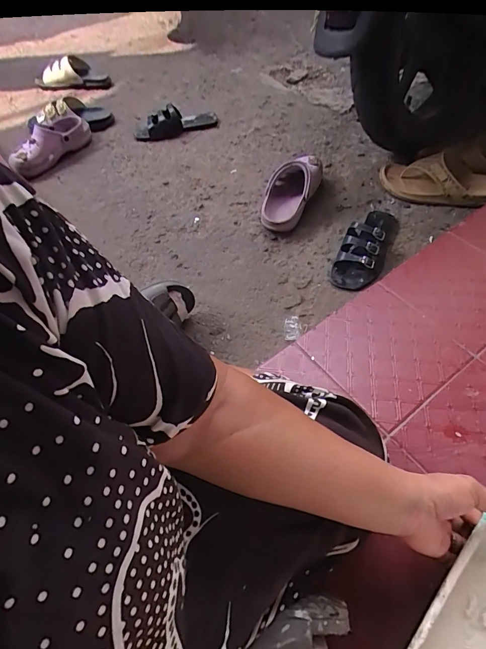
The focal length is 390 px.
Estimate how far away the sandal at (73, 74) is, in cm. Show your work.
Opposite edges: (34, 80), (111, 78)
Actual span ≈ 24.1 cm
Span in the image = √((111 − 34)² + (80 − 78)²) = 77 px
Depth = focal length × actual span ÷ span in the image = 390 × 24.1 ÷ 77 = 122.1 cm
